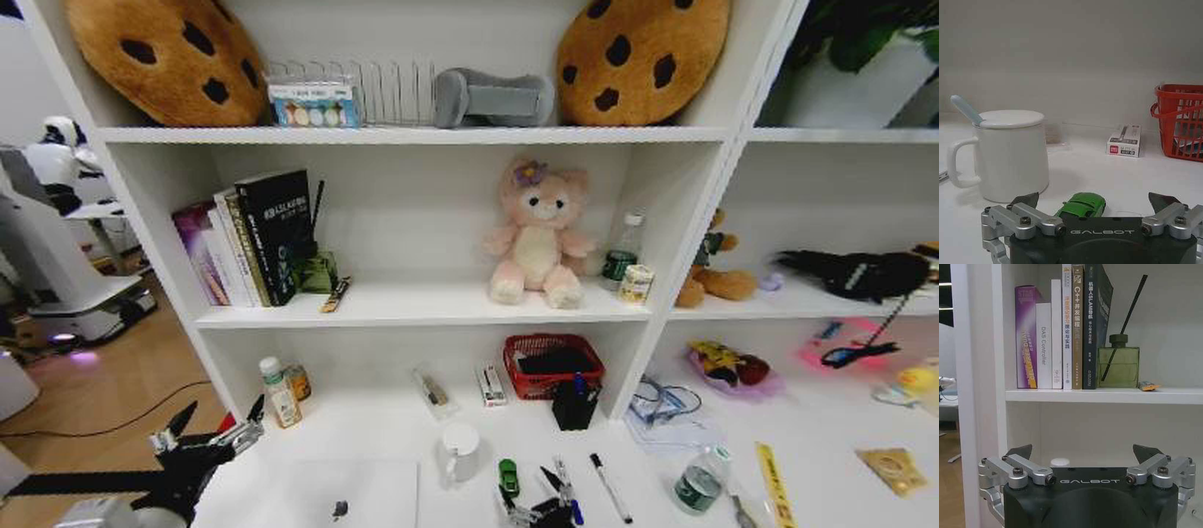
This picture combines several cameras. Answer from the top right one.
[request] narrower than 14cm, the mug at x=1006, y=154?
[reply] yes
[request] Find the distance between the mug at x=1006, y=154 and the camera.
[reply] roughly 25.4cm
